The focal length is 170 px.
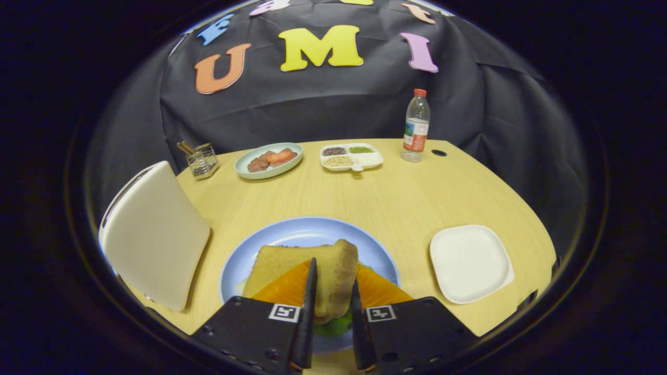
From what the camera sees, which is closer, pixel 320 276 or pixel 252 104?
pixel 320 276

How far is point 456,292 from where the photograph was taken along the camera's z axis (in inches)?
4.87

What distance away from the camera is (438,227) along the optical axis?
0.765 ft

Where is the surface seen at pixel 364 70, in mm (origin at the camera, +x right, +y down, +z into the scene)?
(114, -600, 532)

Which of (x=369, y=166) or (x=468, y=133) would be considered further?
(x=468, y=133)

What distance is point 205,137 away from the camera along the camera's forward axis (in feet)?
1.897

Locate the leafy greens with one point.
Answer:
(333, 325)

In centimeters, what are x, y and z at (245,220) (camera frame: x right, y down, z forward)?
(-16.7, 6.0, 26.4)

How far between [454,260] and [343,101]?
722mm

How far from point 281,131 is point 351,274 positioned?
28.13 inches

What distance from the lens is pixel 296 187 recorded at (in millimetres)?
354

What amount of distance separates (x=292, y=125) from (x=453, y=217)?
0.690 meters

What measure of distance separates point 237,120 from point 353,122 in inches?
20.79

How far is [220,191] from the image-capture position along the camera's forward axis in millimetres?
349

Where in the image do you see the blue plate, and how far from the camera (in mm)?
(307, 232), 229 mm

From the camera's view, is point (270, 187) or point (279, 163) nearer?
point (270, 187)

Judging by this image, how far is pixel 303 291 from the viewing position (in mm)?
86

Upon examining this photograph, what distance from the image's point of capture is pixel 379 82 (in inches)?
22.35

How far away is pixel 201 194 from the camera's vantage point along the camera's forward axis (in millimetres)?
344
